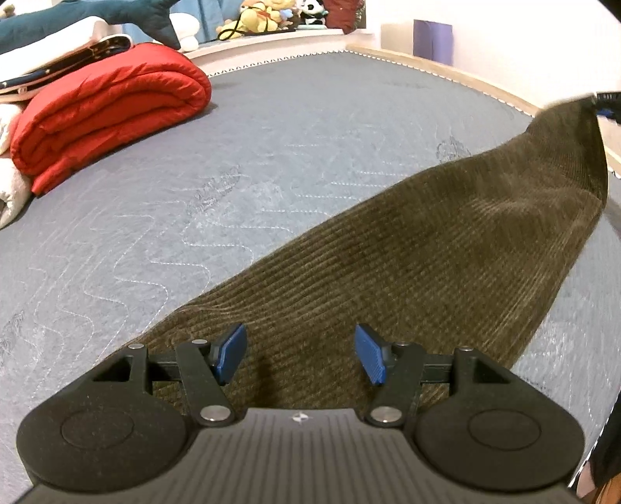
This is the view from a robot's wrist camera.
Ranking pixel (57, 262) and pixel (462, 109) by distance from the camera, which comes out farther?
pixel (462, 109)

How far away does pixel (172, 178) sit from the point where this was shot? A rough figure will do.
roughly 465 millimeters

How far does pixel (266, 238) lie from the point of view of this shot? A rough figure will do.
roughly 343 millimeters

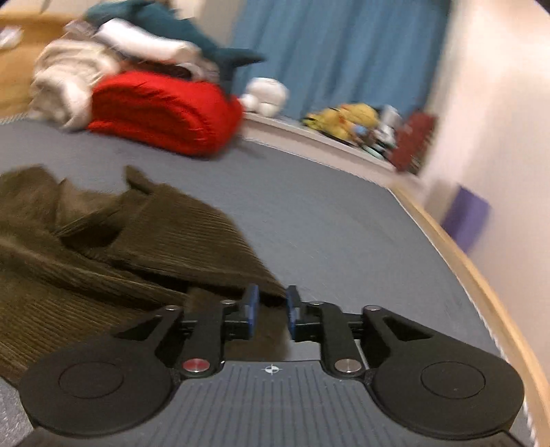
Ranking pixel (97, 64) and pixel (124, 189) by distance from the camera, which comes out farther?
pixel (97, 64)

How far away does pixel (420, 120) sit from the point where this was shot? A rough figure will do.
roughly 1127 millimeters

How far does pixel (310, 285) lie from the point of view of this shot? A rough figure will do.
roughly 407 millimeters

